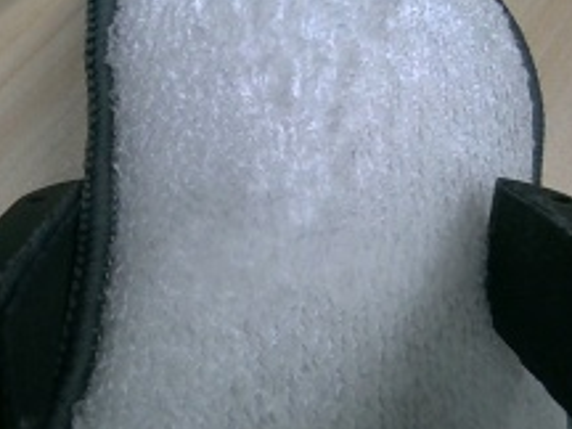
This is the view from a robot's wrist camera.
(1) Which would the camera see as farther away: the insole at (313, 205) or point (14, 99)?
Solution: point (14, 99)
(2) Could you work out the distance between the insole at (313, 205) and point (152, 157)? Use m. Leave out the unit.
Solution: 0.027
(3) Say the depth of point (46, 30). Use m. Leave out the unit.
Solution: 0.119
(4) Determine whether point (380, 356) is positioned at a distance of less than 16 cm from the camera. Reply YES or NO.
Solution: YES
